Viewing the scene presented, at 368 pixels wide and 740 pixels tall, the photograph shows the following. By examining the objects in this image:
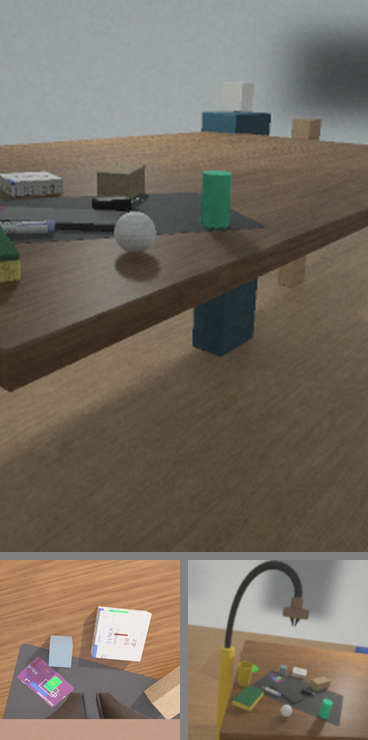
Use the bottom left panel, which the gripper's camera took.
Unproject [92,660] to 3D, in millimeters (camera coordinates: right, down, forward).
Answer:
(4, 18, 374)

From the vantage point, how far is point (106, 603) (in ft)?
1.127

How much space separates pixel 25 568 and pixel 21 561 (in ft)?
0.033

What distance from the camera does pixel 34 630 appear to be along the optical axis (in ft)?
1.124

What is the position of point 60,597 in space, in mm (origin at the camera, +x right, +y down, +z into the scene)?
(-43, -77, 332)

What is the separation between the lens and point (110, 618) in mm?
330

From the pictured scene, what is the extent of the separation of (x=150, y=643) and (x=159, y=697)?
3.37 inches

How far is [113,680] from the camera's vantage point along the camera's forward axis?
391mm

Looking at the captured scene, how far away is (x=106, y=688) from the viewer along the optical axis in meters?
0.394

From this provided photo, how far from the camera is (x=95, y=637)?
1.126 ft

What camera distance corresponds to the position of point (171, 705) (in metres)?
0.375

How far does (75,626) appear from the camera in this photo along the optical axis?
349mm

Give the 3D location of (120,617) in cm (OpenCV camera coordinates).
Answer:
(4.3, -4.7, 33.1)

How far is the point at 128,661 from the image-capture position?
382mm
